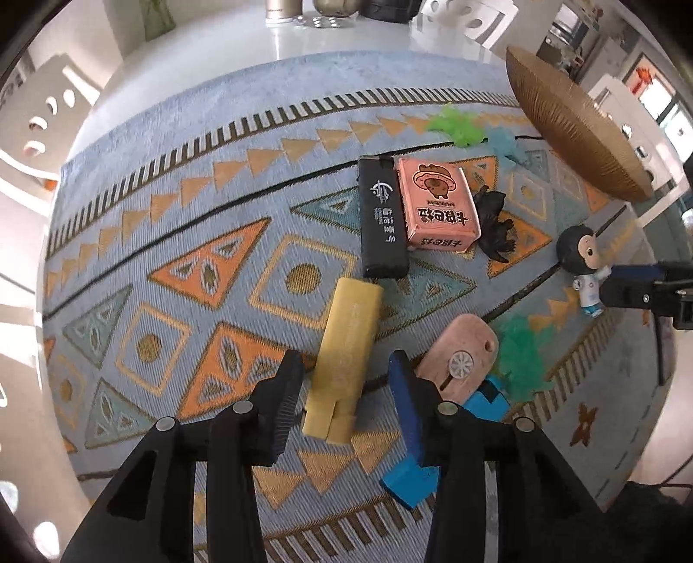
Give me the depth of point column 405, row 299. [inches] Answer: 5.4 inches
Give me the depth of point column 184, row 168. [inches] Answer: 6.1 inches
Give me the depth of point column 512, row 140. [inches] Answer: 6.7 inches
